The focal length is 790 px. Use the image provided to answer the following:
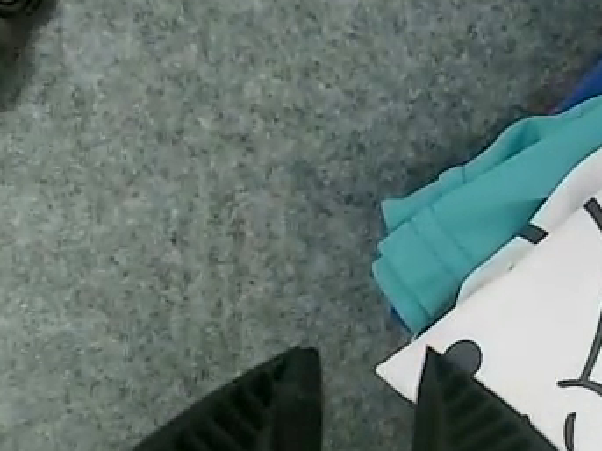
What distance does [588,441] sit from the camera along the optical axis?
195 mm

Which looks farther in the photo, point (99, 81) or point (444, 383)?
point (99, 81)

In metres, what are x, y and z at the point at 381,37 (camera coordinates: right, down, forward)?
(0.025, -0.058, 0.243)

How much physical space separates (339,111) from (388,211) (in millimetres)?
38

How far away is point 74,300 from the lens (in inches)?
10.12

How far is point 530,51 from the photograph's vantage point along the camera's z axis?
9.62 inches

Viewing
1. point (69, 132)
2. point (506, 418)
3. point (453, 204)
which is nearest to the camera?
point (506, 418)

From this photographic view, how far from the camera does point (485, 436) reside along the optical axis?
10.9 cm

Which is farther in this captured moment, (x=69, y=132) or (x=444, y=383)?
(x=69, y=132)

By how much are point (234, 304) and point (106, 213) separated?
0.160 feet

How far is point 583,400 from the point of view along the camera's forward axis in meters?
0.197

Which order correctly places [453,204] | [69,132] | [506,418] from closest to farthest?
[506,418] < [453,204] < [69,132]

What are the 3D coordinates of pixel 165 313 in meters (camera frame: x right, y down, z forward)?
(-0.043, 0.028, 0.258)

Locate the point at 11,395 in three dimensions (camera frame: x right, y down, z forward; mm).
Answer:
(-91, 54, 260)

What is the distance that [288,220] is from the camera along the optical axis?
0.832ft

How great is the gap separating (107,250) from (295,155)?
0.066 m

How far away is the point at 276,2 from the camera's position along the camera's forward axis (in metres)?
0.241

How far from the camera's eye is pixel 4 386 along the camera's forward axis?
10.22 inches

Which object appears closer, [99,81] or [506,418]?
[506,418]

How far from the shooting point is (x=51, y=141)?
0.817ft

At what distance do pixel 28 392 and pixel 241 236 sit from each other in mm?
83

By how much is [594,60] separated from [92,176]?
0.161 m

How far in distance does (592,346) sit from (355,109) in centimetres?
10.2
